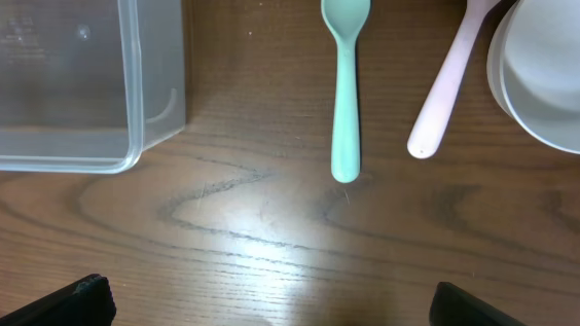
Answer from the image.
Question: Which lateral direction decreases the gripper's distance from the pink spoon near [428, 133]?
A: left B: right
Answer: B

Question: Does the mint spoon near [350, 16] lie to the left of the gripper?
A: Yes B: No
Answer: B

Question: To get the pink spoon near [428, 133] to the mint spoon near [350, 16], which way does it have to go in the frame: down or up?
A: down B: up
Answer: B

